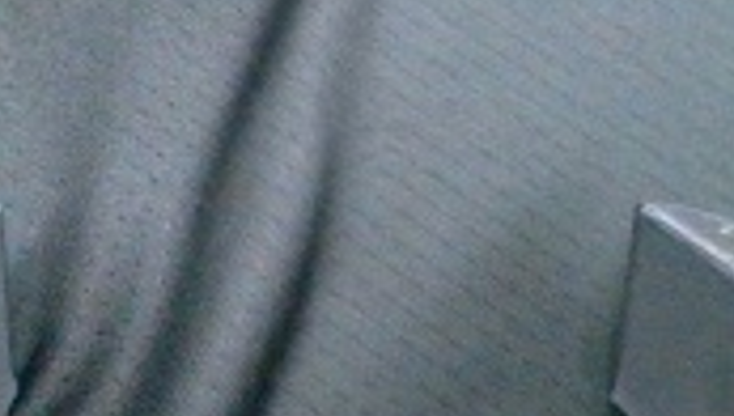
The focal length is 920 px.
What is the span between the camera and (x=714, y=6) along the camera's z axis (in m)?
0.15

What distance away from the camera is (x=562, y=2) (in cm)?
14.5

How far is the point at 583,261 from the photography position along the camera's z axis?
132mm

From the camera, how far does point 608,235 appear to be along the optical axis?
5.29 inches

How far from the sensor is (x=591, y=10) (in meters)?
0.14
